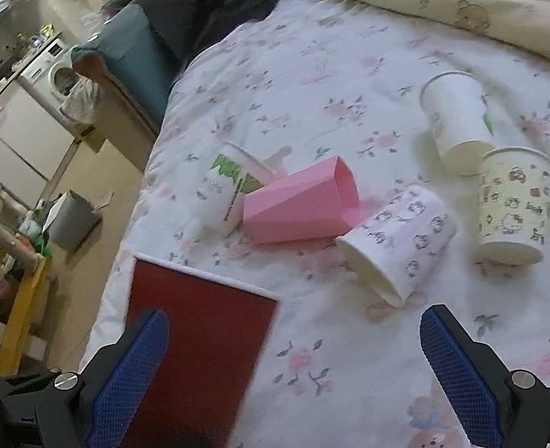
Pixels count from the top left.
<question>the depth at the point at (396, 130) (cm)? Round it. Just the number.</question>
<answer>35</answer>
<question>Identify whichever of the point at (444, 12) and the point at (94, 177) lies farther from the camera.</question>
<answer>point at (94, 177)</answer>
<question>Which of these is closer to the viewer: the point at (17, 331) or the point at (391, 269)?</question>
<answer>point at (391, 269)</answer>
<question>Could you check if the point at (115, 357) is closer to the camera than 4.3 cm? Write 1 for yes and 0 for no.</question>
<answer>0</answer>
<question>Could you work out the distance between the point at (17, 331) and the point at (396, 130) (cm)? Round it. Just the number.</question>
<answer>154</answer>
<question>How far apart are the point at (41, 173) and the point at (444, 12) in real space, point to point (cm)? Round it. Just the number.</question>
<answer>269</answer>
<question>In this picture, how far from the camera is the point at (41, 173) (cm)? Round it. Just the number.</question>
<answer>215</answer>
